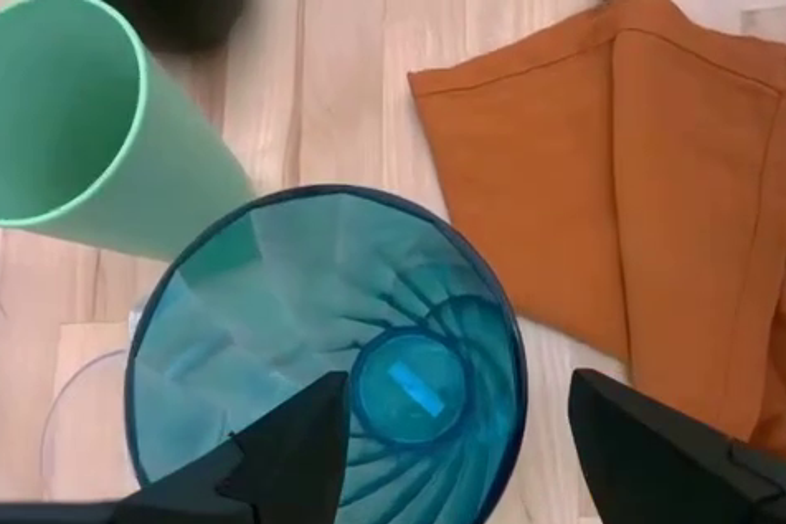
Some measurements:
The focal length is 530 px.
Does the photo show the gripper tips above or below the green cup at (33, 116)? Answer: below
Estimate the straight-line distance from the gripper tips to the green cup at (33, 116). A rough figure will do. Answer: 21cm
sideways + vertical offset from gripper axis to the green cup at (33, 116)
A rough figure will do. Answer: 16cm left / 5cm up
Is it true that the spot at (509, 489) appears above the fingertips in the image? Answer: no
